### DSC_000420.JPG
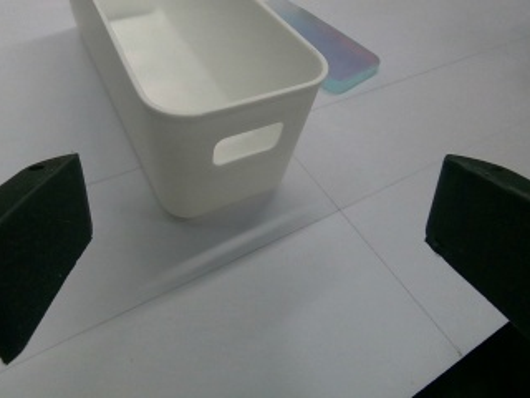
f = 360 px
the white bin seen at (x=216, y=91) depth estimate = 301mm
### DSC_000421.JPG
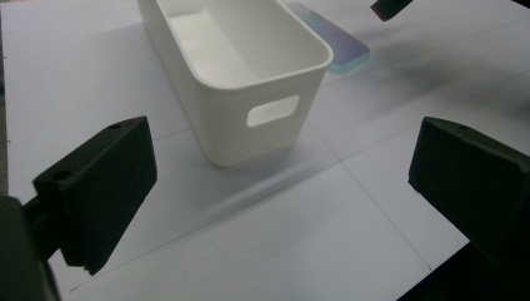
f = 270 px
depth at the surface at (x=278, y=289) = 179mm
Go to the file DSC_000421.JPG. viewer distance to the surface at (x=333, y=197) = 225mm
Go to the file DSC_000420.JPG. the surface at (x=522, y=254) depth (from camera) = 72mm
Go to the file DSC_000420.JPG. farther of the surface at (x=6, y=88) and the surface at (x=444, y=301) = the surface at (x=6, y=88)
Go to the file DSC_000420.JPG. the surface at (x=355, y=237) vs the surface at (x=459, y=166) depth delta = 156mm
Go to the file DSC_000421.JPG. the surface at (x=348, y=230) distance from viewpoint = 210mm
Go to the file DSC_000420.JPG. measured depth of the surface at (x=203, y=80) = 309mm
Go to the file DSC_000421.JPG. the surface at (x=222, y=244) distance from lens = 192mm
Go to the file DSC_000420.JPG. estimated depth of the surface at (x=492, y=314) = 224mm
